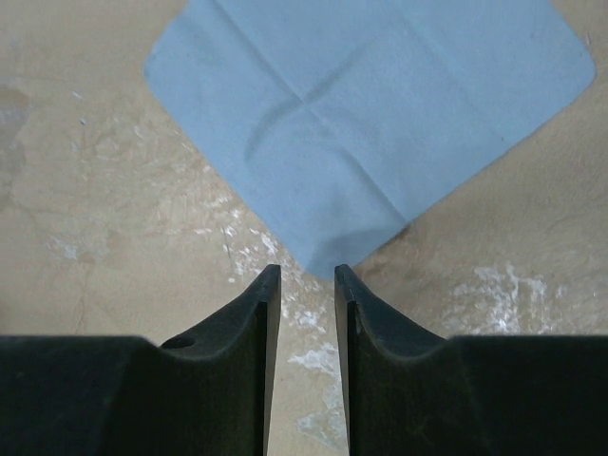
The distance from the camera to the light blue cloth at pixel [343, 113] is fifteen centimetres.
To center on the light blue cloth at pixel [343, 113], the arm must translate right.
